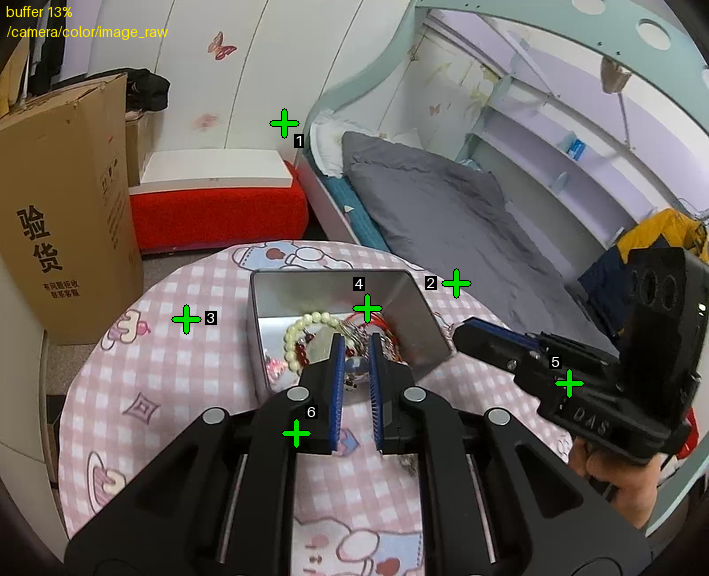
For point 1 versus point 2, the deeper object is point 1.
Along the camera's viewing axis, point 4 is 0.277 meters out.
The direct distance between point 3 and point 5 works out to 0.270 meters.
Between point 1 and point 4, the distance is 1.186 meters.
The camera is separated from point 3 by 0.204 meters.
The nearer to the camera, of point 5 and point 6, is point 6.
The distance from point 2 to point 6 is 0.765 meters.
